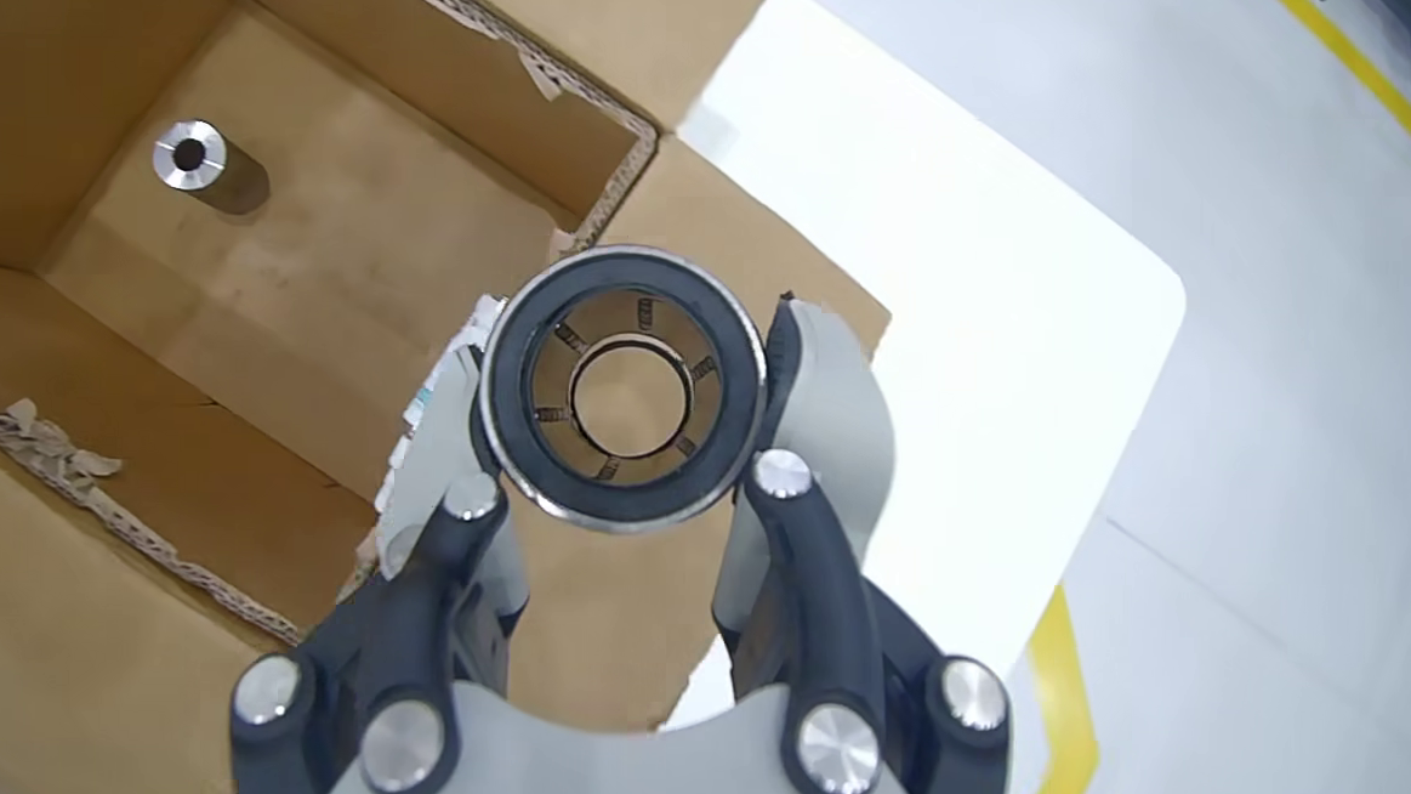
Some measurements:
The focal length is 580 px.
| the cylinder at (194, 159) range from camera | 0.31 m. |
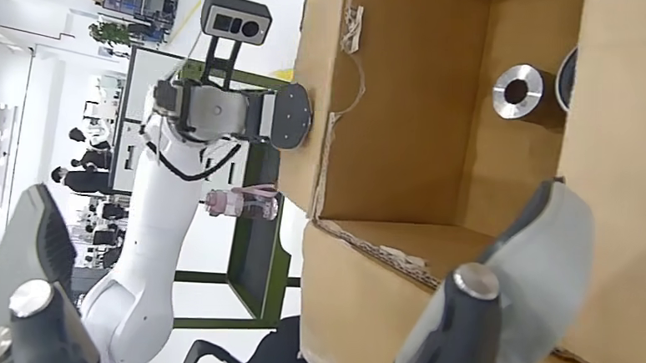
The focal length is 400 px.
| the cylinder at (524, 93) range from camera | 0.29 m. |
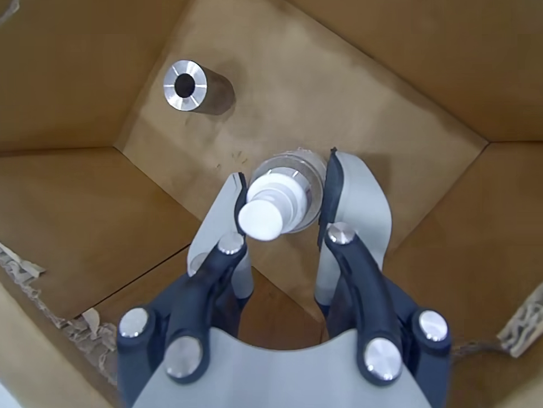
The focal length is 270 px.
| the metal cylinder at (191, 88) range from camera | 0.21 m. |
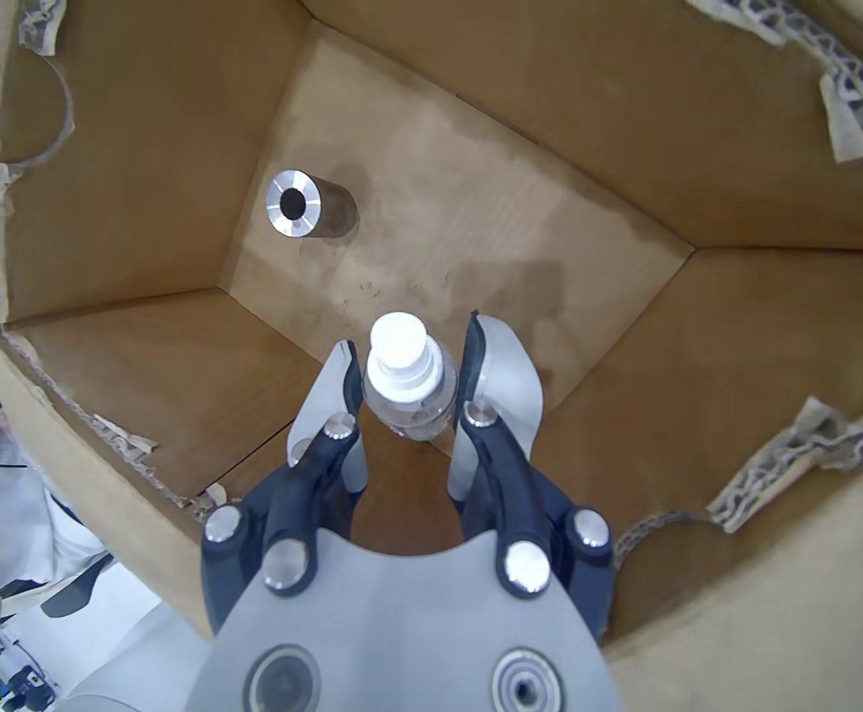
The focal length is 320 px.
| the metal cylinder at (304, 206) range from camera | 0.20 m. |
